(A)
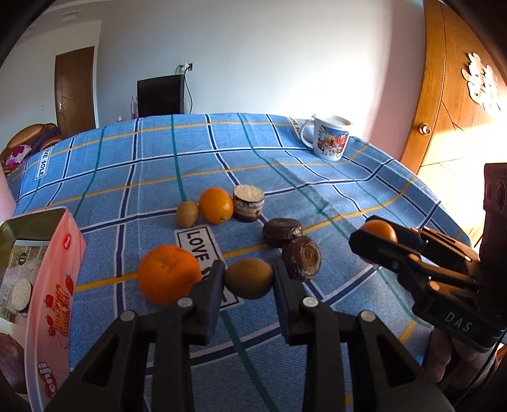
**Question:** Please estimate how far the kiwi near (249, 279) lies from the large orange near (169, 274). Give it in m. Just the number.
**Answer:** 0.053

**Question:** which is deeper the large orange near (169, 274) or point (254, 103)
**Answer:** point (254, 103)

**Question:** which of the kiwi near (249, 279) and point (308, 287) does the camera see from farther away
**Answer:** point (308, 287)

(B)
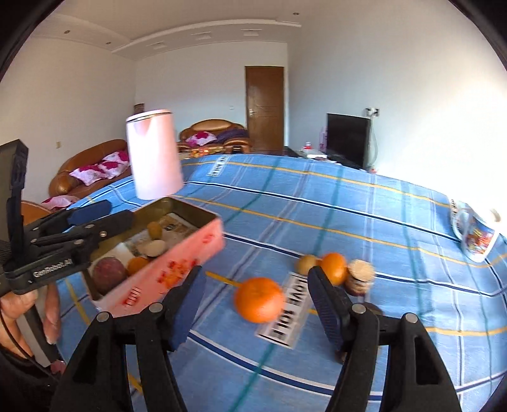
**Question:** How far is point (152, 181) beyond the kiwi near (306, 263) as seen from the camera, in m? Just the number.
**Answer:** 0.200

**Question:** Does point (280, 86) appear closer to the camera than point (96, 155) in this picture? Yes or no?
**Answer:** No.

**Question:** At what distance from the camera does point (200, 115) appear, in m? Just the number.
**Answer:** 3.733

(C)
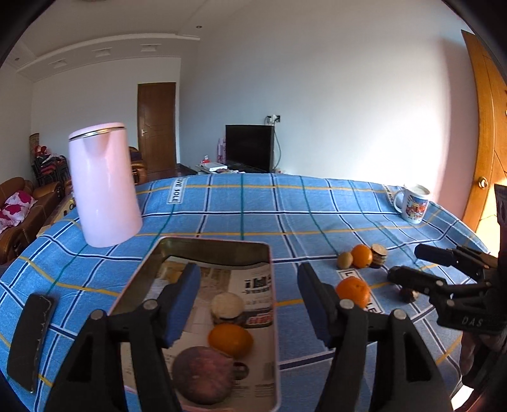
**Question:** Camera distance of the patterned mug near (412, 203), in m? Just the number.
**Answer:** 0.392

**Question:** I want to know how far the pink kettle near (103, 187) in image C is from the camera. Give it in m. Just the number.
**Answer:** 0.257

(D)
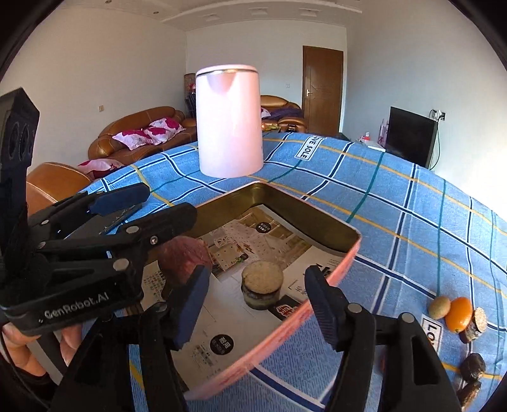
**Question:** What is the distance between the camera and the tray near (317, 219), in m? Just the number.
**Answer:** 0.202

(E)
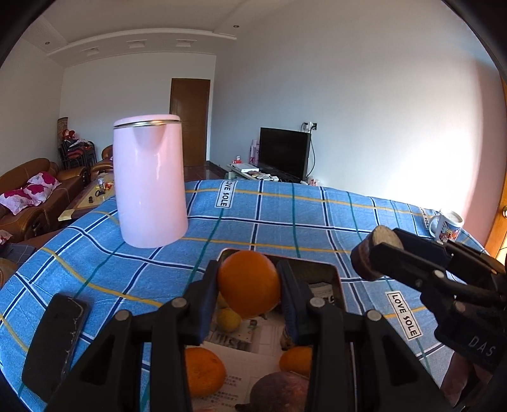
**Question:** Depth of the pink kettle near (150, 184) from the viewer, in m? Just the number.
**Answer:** 0.266

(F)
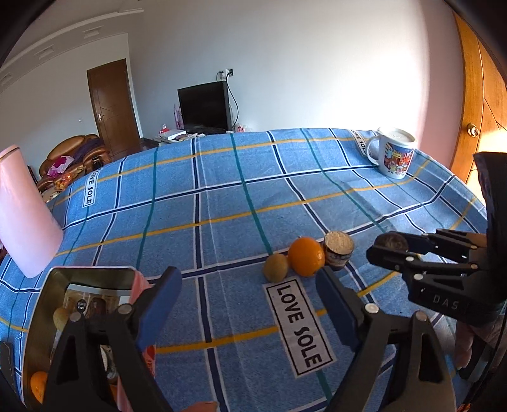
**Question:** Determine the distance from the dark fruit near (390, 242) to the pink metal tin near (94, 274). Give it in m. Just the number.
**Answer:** 0.298

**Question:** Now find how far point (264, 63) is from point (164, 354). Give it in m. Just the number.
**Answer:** 1.580

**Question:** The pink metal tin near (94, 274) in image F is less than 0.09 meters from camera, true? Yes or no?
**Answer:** No.

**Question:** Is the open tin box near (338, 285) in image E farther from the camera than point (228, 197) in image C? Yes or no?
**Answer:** No.

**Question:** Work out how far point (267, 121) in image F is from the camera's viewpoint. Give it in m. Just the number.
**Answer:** 1.378

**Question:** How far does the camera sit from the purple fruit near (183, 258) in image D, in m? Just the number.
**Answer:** 0.152

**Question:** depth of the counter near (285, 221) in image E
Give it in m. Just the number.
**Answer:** 0.406

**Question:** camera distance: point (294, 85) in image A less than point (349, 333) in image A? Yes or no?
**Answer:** No.

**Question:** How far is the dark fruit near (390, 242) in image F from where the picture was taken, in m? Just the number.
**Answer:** 0.148

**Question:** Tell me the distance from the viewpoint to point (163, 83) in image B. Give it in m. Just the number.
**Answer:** 3.199

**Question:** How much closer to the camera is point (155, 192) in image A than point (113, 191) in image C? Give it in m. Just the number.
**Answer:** 0.041

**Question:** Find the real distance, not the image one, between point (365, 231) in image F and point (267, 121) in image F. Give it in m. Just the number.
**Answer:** 1.387

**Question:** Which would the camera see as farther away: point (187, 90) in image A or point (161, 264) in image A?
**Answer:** point (187, 90) in image A

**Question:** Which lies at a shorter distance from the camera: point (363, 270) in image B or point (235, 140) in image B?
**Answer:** point (363, 270) in image B

